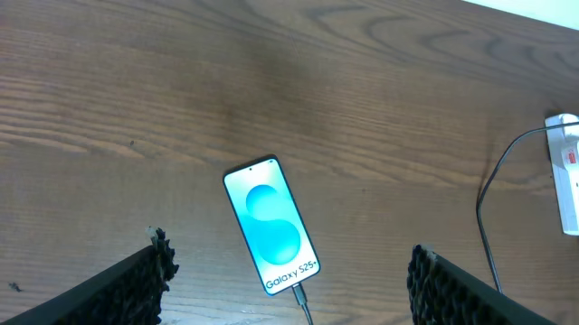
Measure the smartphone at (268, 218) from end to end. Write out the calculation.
Actual span ≈ 16.3 cm
Endpoints: (246, 162), (295, 283)
Span in pixels = sqrt((295 - 246)^2 + (283 - 162)^2) = 131 px
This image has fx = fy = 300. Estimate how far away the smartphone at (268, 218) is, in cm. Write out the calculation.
Depth = focal length * actual span / span in pixels = 300 * 16.3 / 131 = 37.3 cm
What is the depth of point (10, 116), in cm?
33.2
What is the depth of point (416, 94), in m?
0.471
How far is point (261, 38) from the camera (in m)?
0.426
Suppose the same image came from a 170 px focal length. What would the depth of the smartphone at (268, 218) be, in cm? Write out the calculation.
Depth = focal length * actual span / span in pixels = 170 * 16.3 / 131 = 21.2 cm
